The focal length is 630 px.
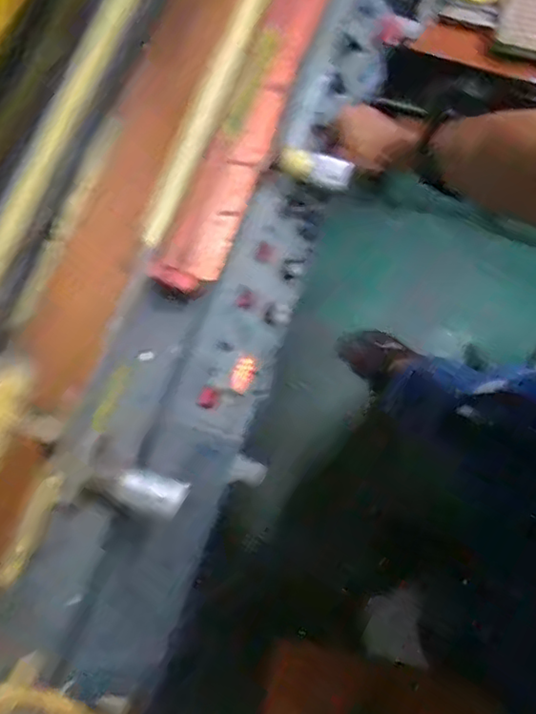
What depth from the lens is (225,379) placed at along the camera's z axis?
0.72 m

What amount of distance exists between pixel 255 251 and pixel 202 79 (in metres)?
0.20

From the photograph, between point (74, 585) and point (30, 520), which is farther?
point (74, 585)

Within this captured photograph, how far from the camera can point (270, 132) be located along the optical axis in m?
0.59

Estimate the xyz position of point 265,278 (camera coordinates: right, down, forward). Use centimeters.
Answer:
(-0.3, -9.3, 72.5)

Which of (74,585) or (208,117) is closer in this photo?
(208,117)

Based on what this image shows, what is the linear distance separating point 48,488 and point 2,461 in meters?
0.04

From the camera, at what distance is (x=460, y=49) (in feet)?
3.11

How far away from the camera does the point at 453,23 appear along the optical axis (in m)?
0.93

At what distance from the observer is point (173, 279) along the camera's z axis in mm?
552

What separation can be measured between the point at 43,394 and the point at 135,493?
11.4cm

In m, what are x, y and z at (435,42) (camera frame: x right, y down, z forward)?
(0.268, -0.506, 0.945)

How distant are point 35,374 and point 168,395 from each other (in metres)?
0.15

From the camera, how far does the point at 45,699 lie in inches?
22.42

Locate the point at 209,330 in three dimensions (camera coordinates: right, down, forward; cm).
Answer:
(-6.3, -3.2, 68.3)

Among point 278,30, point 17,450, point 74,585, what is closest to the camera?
point 17,450

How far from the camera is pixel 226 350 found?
70.7cm

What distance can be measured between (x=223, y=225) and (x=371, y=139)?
0.21 meters

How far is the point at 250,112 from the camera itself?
0.57 metres

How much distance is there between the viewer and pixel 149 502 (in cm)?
55.7

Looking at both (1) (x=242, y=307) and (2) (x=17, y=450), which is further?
(1) (x=242, y=307)

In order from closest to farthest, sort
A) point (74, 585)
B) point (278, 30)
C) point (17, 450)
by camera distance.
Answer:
1. point (17, 450)
2. point (278, 30)
3. point (74, 585)
